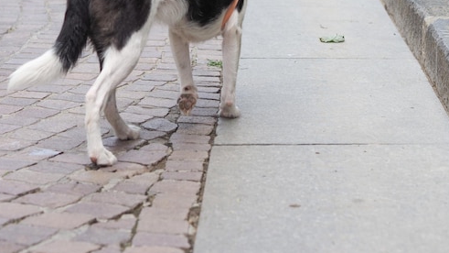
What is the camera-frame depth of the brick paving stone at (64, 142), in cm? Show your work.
Opposite edges: (38, 143), (84, 140)
True size across the line of sight ≈ 24.2 cm
Size in pixels = sqrt((84 - 38)^2 + (143 - 140)^2) = 46 px
Focal length ≈ 780 px
Distance = focal length * true size / size in pixels = 780 * 24.2 / 46 = 410.3 cm
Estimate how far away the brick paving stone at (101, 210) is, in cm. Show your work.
Opposite edges: (68, 207), (126, 212)
True size across the line of sight ≈ 25.3 cm
Size in pixels = sqrt((126 - 68)^2 + (212 - 207)^2) = 58 px
Distance = focal length * true size / size in pixels = 780 * 25.3 / 58 = 340.2 cm
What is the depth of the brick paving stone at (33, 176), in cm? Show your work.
Opposite edges: (4, 178), (63, 175)
True size across the line of sight ≈ 28.4 cm
Size in pixels = sqrt((63 - 4)^2 + (178 - 175)^2) = 59 px
Distance = focal length * true size / size in pixels = 780 * 28.4 / 59 = 375.5 cm
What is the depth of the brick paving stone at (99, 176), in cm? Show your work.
Opposite edges: (72, 173), (119, 178)
True size across the line of sight ≈ 22.6 cm
Size in pixels = sqrt((119 - 72)^2 + (178 - 173)^2) = 47 px
Distance = focal length * true size / size in pixels = 780 * 22.6 / 47 = 375.1 cm
